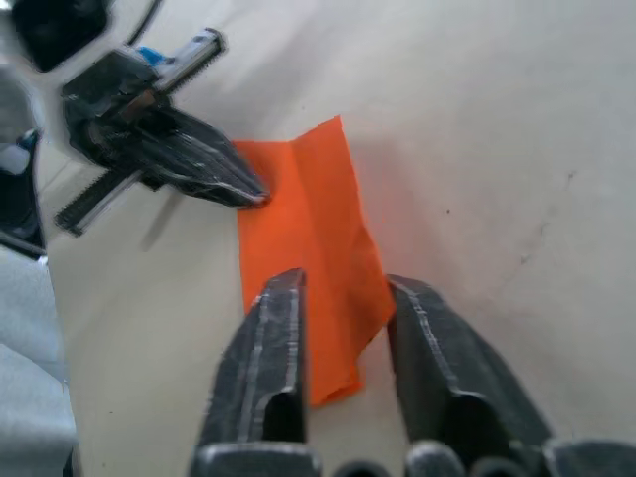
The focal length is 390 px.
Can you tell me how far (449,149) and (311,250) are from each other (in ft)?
0.198

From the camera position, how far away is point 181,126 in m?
0.174

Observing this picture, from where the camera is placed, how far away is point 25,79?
15.6 centimetres

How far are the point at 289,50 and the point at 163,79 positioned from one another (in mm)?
87

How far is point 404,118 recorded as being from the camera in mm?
156

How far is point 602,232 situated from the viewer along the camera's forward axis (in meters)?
0.102

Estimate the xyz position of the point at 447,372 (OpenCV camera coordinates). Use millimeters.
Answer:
(21, 22, 63)

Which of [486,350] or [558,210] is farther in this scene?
[558,210]

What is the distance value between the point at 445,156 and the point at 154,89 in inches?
4.91

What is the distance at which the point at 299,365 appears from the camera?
64 mm

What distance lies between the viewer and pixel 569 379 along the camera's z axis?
91 mm

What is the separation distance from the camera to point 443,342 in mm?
68

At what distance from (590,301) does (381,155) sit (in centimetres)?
8.6

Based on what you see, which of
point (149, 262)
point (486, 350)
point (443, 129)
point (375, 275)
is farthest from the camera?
point (149, 262)

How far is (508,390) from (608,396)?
0.043 metres

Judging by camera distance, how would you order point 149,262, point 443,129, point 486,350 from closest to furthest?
point 486,350 → point 443,129 → point 149,262

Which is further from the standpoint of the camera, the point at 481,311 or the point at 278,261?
the point at 278,261

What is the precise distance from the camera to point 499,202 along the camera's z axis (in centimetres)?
11.9

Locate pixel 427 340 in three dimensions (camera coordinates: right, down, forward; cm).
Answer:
(1.9, 1.9, 6.9)

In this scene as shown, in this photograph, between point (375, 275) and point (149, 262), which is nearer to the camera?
point (375, 275)

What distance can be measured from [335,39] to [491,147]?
12.2cm

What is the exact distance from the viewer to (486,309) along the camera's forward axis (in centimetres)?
10.6

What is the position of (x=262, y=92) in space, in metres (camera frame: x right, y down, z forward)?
(-0.032, -0.081, 0.220)
